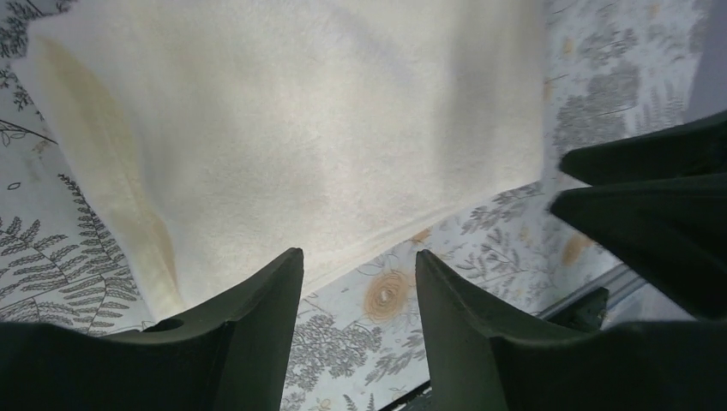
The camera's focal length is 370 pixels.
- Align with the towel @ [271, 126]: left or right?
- Left
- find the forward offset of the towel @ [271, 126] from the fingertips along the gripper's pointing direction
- ~7.1 centimetres
